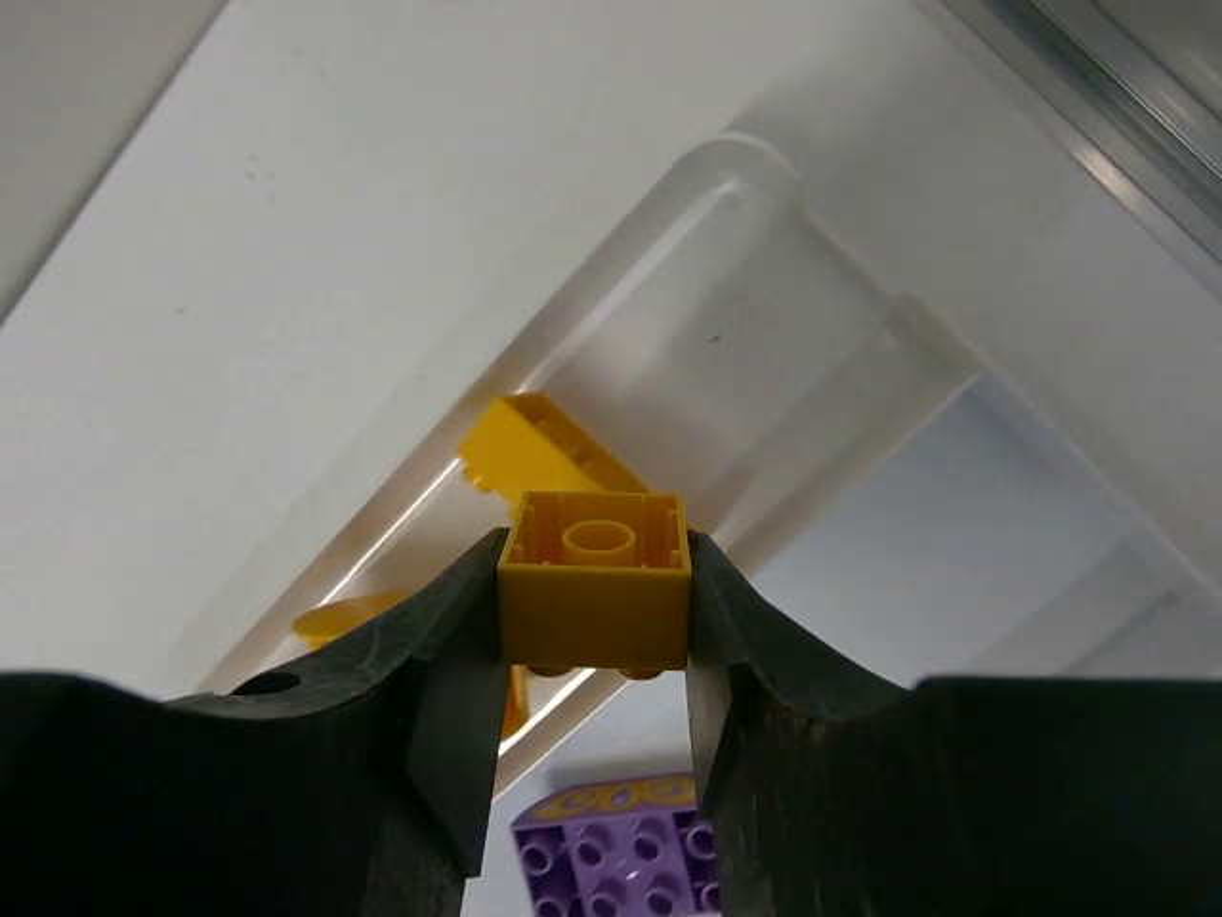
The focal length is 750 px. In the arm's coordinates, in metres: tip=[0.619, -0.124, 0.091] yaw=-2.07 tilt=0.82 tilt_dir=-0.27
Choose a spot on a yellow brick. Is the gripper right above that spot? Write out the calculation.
Yellow brick: pixel (594, 570)
Where the gripper would land: (598, 549)
Offset right in the picture ≈ 0.008 m
Offset up in the picture ≈ 0.003 m
Picture right, in the arm's axes = (cos(yaw), sin(yaw)) = (cos(-2.07), sin(-2.07)) = (-0.479, -0.878)
Picture up, in the arm's axes = (-sin(yaw), cos(yaw)) = (0.878, -0.479)
Move = offset right · picture right + offset up · picture up = 0.008 · (-0.479, -0.878) + 0.003 · (0.878, -0.479) = (-0.001, -0.008) m
New position = tip + move = (0.619, -0.124) + (-0.001, -0.008) = (0.618, -0.132) m
Length of the move = √((-0.001)² + (-0.008)²) = 0.008 m
Lined up (within 0.02 m)? 0.008 < 0.02, so yes
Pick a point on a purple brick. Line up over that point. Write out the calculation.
Purple brick: pixel (611, 860)
Where the gripper would land: (598, 549)
Offset right in the picture ≈ -0.009 m
Offset up in the picture ≈ -0.096 m
Picture right, in the arm's axes = (cos(yaw), sin(yaw)) = (cos(-2.07), sin(-2.07)) = (-0.479, -0.878)
Picture up, in the arm's axes = (-sin(yaw), cos(yaw)) = (0.878, -0.479)
Move = offset right · picture right + offset up · picture up = -0.009 · (-0.479, -0.878) + (-0.096) · (0.878, -0.479) = (-0.080, 0.054) m
New position = tip + move = (0.619, -0.124) + (-0.080, 0.054) = (0.539, -0.070) m
Length of the move = √((-0.080)² + 0.054²) = 0.097 m
Lined up before the move (within 0.02 m)? 0.097 ≥ 0.02, so no
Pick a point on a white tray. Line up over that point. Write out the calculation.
White tray: pixel (764, 249)
Where the gripper would land: (598, 549)
Offset right in the picture ≈ 0.027 m
Offset up in the picture ≈ 0.069 m
Picture right, in the arm's axes = (cos(yaw), sin(yaw)) = (cos(-2.07), sin(-2.07)) = (-0.479, -0.878)
Picture up, in the arm's axes = (-sin(yaw), cos(yaw)) = (0.878, -0.479)
Move = offset right · picture right + offset up · picture up = 0.027 · (-0.479, -0.878) + 0.069 · (0.878, -0.479) = (0.048, -0.057) m
New position = tip + move = (0.619, -0.124) + (0.048, -0.057) = (0.667, -0.181) m
Length of the move = √(0.048² + (-0.057)²) = 0.075 m
Lined up before the move (within 0.02 m)? 0.075 ≥ 0.02, so no
